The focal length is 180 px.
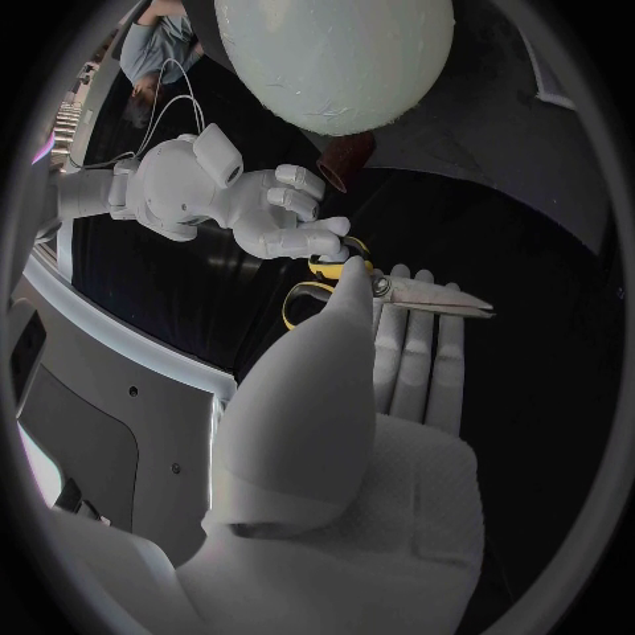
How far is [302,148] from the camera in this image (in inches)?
33.58

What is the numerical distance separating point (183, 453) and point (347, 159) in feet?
5.065

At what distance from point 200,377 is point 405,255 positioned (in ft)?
5.252

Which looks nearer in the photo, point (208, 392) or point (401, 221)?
point (401, 221)

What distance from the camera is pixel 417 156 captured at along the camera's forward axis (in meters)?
0.222

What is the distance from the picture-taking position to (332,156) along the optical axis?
287 mm

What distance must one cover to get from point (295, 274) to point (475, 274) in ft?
3.263

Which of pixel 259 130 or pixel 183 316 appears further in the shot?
pixel 183 316

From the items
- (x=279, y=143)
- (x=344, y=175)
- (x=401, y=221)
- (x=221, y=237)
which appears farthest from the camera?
(x=221, y=237)

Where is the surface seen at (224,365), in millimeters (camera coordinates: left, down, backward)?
(871, 350, -1496)

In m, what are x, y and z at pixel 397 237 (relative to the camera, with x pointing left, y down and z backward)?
(-0.301, -0.248, -0.621)

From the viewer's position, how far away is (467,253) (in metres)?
0.403

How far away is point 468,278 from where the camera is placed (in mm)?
392

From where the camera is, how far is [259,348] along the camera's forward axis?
134.3cm

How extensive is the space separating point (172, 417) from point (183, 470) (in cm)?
32.3

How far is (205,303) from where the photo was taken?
1208 mm

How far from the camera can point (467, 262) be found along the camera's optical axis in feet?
1.314

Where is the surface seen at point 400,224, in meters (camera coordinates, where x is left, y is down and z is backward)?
(-0.315, -0.293, -0.618)

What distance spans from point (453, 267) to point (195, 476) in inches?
64.97

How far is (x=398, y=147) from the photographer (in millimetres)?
238

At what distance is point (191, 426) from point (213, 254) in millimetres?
1035

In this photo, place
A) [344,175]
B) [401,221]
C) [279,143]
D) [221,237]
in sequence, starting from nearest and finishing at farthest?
1. [344,175]
2. [401,221]
3. [279,143]
4. [221,237]

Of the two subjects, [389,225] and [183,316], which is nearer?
[389,225]
